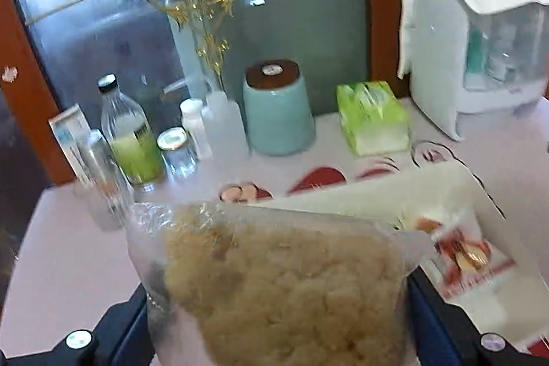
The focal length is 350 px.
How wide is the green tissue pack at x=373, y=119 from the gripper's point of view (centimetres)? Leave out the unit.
11.0
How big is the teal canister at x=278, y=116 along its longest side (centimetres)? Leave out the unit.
15.8
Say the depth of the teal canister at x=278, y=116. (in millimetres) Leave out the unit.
537
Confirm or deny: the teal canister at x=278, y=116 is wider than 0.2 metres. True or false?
False
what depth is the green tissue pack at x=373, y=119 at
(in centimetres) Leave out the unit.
52.6
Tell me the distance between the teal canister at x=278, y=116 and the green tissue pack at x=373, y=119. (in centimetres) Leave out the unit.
14.8
